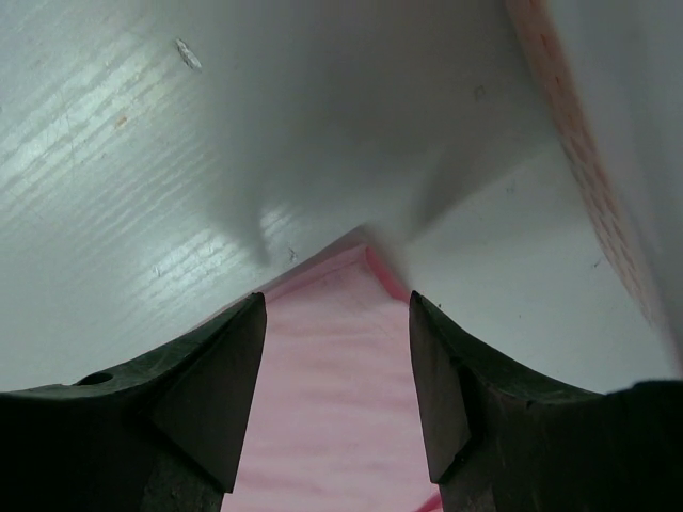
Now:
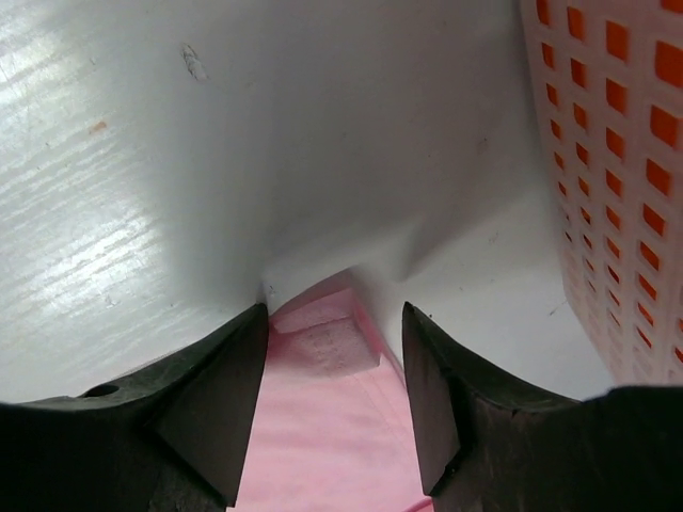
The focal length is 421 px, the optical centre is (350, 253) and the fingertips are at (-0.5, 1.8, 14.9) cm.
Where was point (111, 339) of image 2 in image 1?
[160, 305]
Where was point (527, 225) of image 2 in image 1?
[545, 174]
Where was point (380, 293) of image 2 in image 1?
[395, 249]
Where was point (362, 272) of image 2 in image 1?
[375, 229]
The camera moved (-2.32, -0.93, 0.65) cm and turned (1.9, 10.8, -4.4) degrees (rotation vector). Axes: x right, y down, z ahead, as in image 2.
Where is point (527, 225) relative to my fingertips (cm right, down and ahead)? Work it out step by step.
Match in image 1: (545, 174)
Lens distortion: small
Without the rotation = (545, 174) rotated by (-1.9, -10.8, 4.4) degrees = (459, 204)
Shift in x = 459 − 527 = -68 px
Pixels from centre = 459 − 350 = 109 px
Depth = (focal length × move right − pixels from centre × move ahead) ÷ shift = (421 × (-2.32) − 109 × 0.65) ÷ (-68) = (-976.72 − 70.85) ÷ (-68) = -1047.57 ÷ (-68) = 15.4 cm
Right of the camera = (x − centre x) × depth ÷ focal length = (527 − 350) × 15.4 ÷ 421 = 6.5 cm
Down from the camera = (y − centre y) × depth ÷ focal length = (225 − 253) × 15.4 ÷ 421 = -1.0 cm
From the fingertips = (right, down, depth) − fingertips = (6.5, -1.0, 15.4) − (-0.5, 1.8, 14.9) = (7.0, -2.8, 0.5) cm
If I closed now, would that point be between the fingertips? no
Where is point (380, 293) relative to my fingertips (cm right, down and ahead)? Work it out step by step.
Match in image 1: (395, 249)
Lens distortion: small
Without the rotation = (395, 249) rotated by (-1.9, -10.8, 4.4) degrees = (315, 263)
Shift in x = 315 − 380 = -65 px
Pixels from centre = 315 − 350 = -35 px
Depth = (focal length × move right − pixels from centre × move ahead) ÷ shift = (421 × (-2.32) − (-35) × 0.65) ÷ (-65) = (-976.72 − (-22.75)) ÷ (-65) = -953.97 ÷ (-65) = 14.7 cm
Right of the camera = (x − centre x) × depth ÷ focal length = (380 − 350) × 14.7 ÷ 421 = 1.0 cm
Down from the camera = (y − centre y) × depth ÷ focal length = (293 − 253) × 14.7 ÷ 421 = 1.4 cm
From the fingertips = (right, down, depth) − fingertips = (1.0, 1.4, 14.7) − (-0.5, 1.8, 14.9) = (1.5, -0.4, -0.2) cm
If I closed now, would that point be between the fingertips? yes
